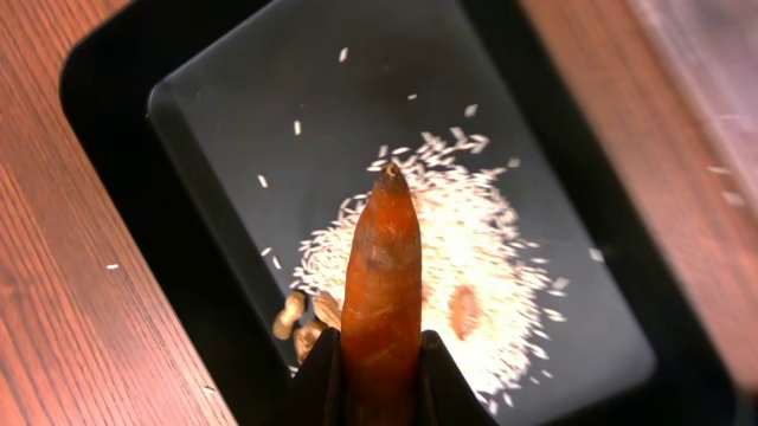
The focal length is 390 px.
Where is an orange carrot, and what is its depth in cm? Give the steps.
Pixel: (383, 284)
Opposite edges: (345, 294), (421, 294)
Size in the image = 421 − 345 = 76 px
Real size ≈ 1.7 cm
Depth = focal length × real size ÷ size in the image = 390 × 1.7 ÷ 76 = 8.7 cm
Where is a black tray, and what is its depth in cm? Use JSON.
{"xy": [204, 265], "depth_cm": 19.8}
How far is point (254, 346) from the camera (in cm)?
20.0
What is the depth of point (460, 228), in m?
0.184
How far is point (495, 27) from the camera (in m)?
0.176
